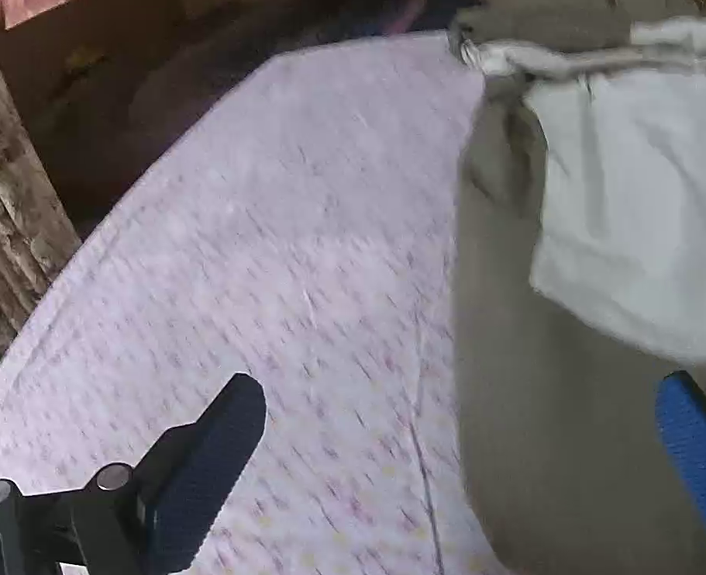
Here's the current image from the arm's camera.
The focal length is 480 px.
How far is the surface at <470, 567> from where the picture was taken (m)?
Approximately 0.134 meters.

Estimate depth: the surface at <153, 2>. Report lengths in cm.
Its depth is about 282.5 centimeters.

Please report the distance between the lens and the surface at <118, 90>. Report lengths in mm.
Looks like 1724 millimeters.

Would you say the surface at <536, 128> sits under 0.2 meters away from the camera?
no

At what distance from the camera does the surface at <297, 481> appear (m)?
It's about 0.173 meters away.

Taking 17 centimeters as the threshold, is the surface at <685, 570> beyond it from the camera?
no

